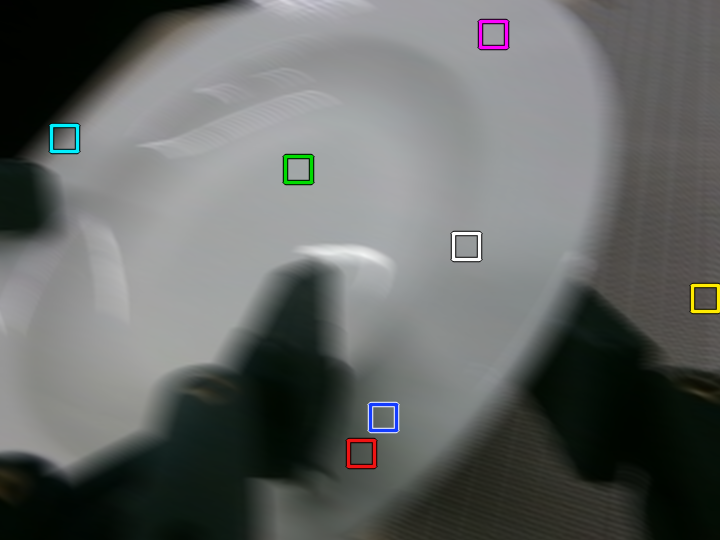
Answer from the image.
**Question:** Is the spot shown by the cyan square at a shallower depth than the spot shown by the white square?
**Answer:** No.

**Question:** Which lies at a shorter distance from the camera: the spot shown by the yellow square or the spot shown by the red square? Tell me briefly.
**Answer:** Looks like the spot shown by the red square.

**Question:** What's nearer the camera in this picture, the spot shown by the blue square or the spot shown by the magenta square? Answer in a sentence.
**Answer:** The spot shown by the blue square is closer.

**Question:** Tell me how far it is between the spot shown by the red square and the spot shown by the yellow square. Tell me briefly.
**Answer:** About 200 millimeters.

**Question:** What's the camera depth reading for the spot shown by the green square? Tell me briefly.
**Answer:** Depth: 172 millimeters.

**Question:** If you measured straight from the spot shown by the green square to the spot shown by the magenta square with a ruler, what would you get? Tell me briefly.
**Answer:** Estimated: 79 millimeters.

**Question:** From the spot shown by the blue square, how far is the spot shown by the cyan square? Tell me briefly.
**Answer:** roughly 188 millimeters

